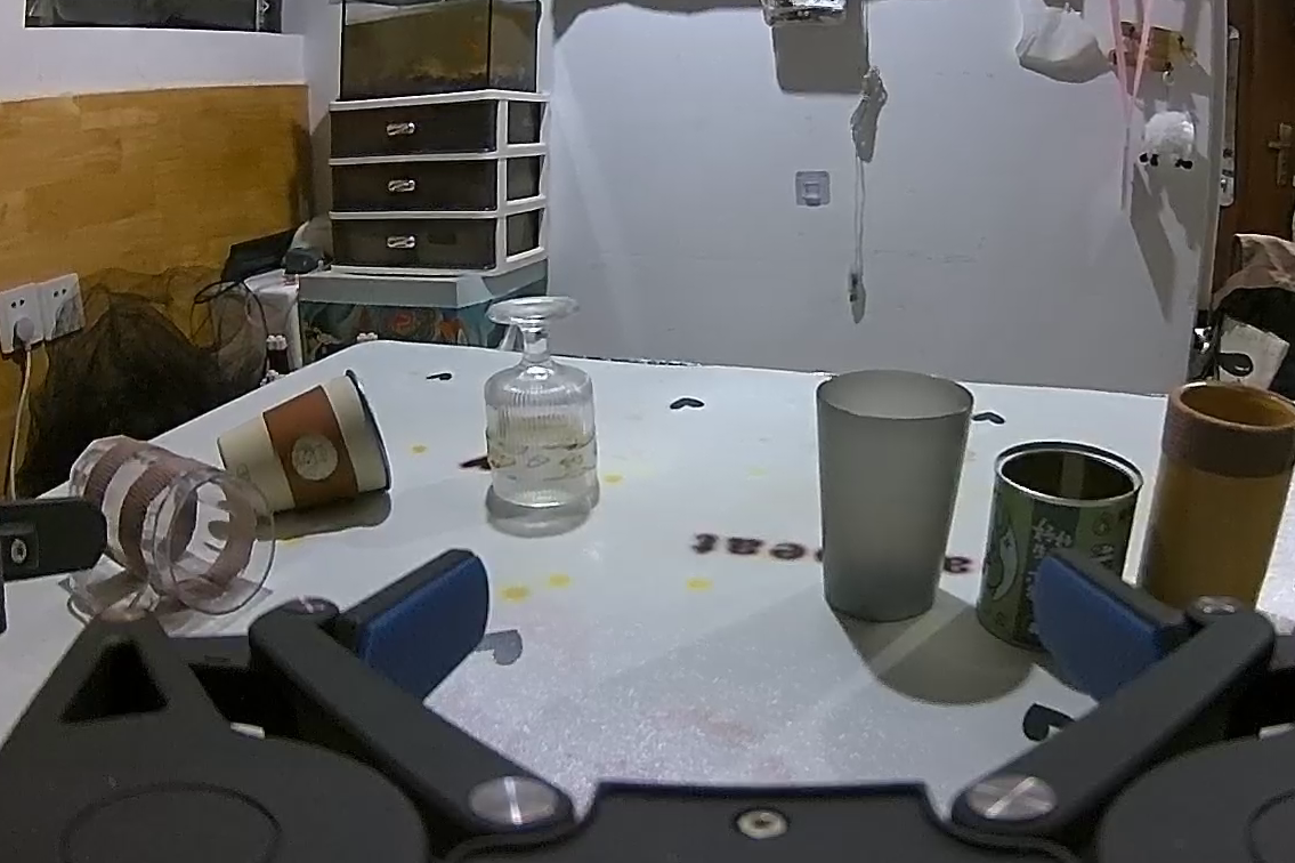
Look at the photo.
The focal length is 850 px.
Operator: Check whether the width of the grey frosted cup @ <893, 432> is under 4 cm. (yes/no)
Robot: no
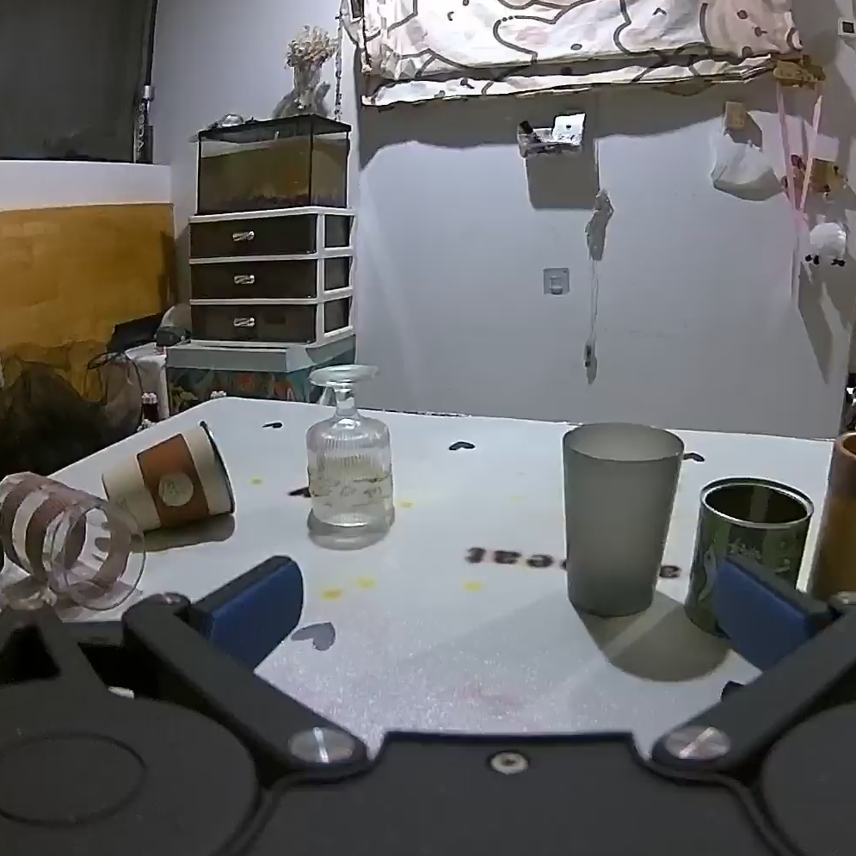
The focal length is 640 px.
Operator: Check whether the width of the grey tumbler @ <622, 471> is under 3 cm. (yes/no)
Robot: no
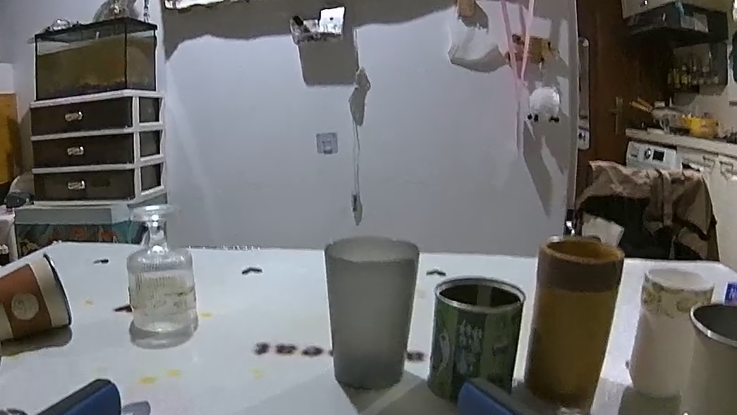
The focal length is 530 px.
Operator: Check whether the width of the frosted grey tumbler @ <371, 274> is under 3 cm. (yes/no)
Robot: no
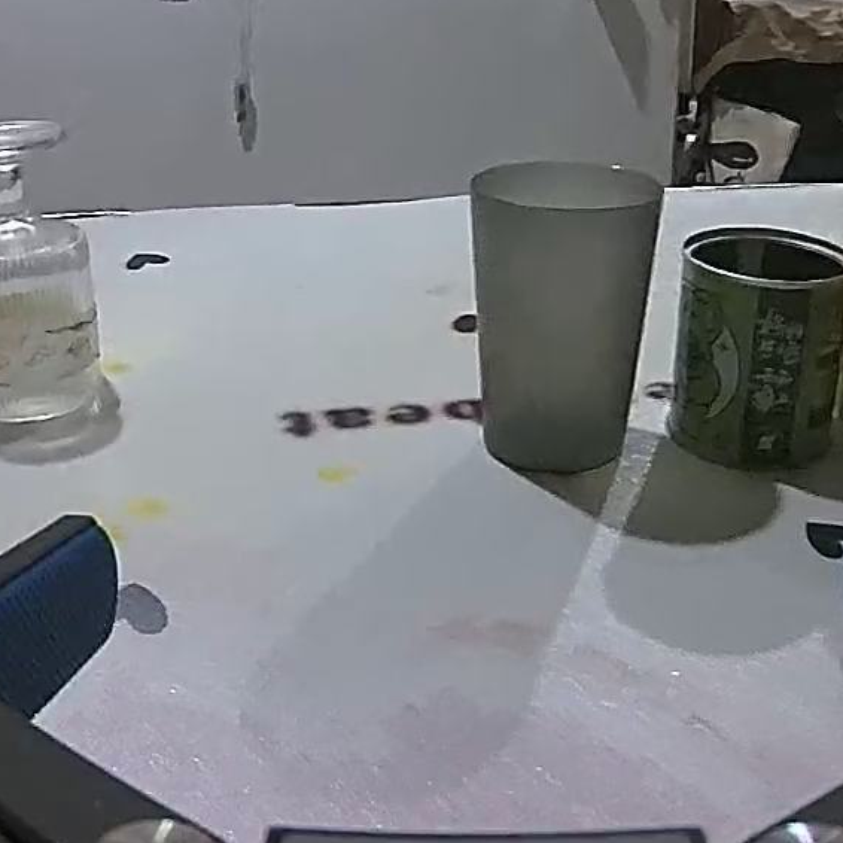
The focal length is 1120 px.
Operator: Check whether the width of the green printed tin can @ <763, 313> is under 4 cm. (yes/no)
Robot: no
